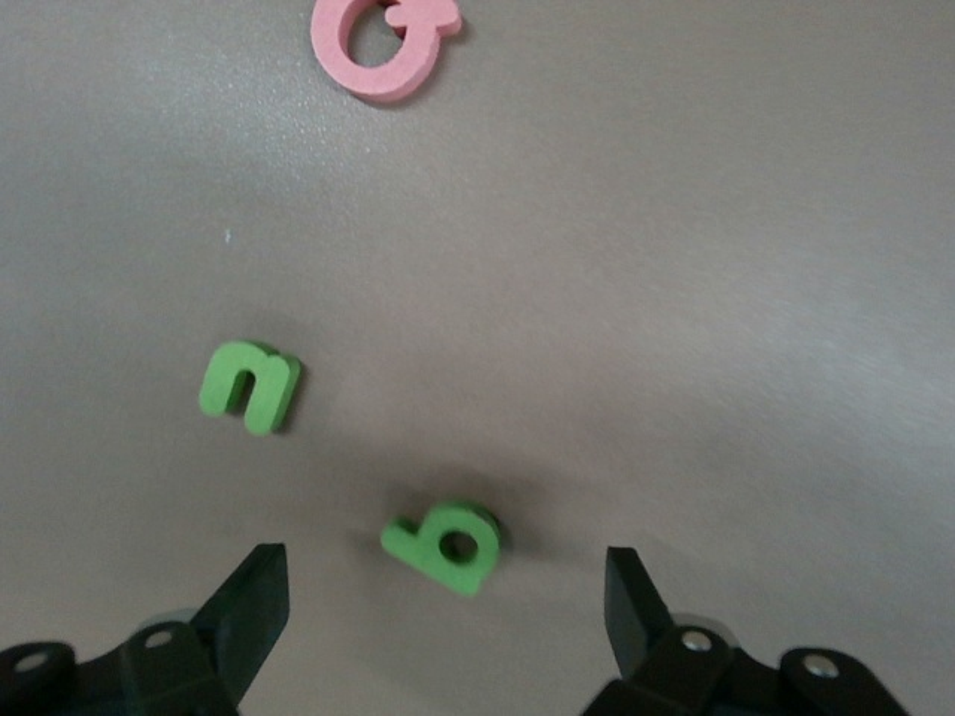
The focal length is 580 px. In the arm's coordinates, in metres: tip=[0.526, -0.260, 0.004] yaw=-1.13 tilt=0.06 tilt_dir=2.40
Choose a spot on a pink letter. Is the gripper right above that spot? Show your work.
Pink letter: at (387, 41)
Going straight down, the gripper lands at: (448, 574)
Offset right in the image ≈ -0.013 m
Offset up in the image ≈ 0.150 m
Image right, in the arm's axes = (cos(yaw), sin(yaw)) = (cos(-1.13), sin(-1.13)) = (0.427, -0.904)
Image up, in the arm's axes = (-sin(yaw), cos(yaw)) = (0.904, 0.427)
Move = offset right × image right + offset up × image up = -0.013 × (0.427, -0.904) + 0.150 × (0.904, 0.427) = (0.130, 0.076) m
New position = tip + move = (0.526, -0.260) + (0.130, 0.076) = (0.656, -0.184) m
Distance to move = √(0.130² + 0.076²) = 0.151 m
Lined up (within 0.02 m)? 0.151 ≥ 0.02, so no
